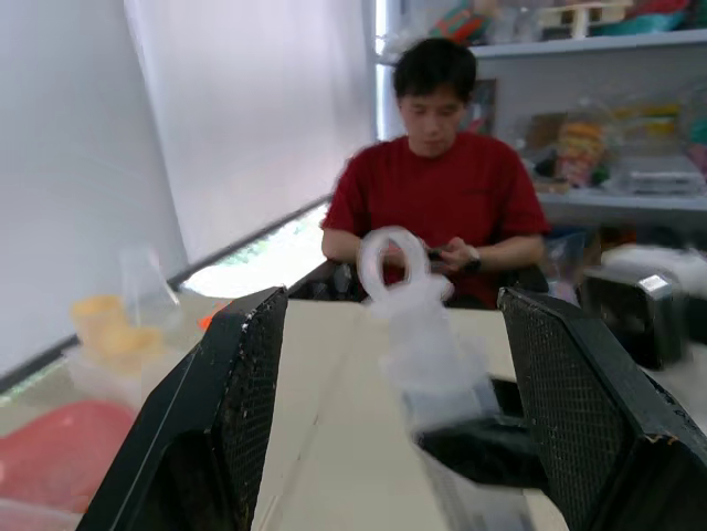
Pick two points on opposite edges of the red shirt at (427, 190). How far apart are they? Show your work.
Physical span: about 44.9 cm
Endpoints: (335, 192), (533, 188)
Span in pixels = sqrt((533 - 335)^2 + (192 - 188)^2) = 198 px
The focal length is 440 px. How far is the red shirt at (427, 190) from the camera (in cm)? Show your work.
Depth = focal length * physical span / span in pixels = 440 * 44.9 / 198 = 99.8 cm
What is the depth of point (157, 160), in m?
0.912
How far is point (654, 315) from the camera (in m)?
0.159
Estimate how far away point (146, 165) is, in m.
0.884
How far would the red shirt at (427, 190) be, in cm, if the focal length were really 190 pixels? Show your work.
Depth = focal length * physical span / span in pixels = 190 * 44.9 / 198 = 43.1 cm
